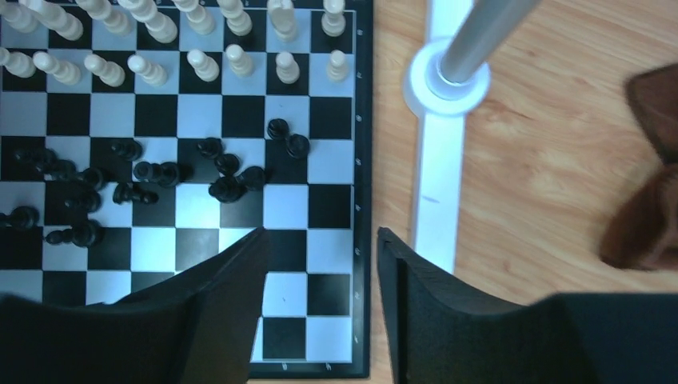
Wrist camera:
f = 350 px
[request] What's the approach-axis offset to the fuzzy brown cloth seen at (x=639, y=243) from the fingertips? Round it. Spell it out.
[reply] five centimetres
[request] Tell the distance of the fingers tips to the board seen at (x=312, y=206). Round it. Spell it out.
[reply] ten centimetres
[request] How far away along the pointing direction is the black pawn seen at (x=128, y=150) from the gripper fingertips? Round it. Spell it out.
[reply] nine centimetres
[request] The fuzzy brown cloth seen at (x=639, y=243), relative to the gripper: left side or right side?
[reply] right
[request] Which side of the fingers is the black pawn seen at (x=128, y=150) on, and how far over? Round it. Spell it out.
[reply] left fourteen centimetres
